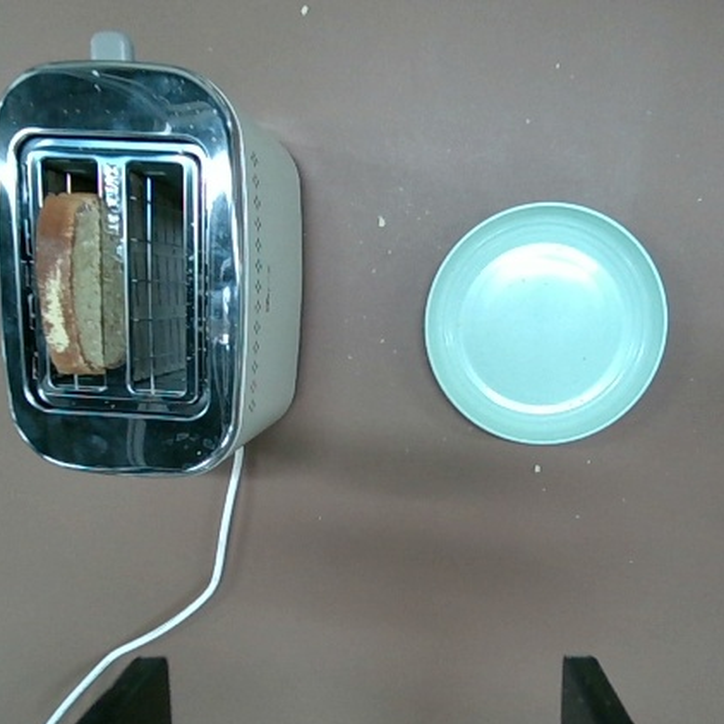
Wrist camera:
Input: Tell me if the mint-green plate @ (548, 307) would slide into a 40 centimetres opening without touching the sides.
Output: yes
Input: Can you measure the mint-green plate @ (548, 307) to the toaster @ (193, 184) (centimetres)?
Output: 30.3 centimetres
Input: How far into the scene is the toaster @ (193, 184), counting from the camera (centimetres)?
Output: 38.7 centimetres
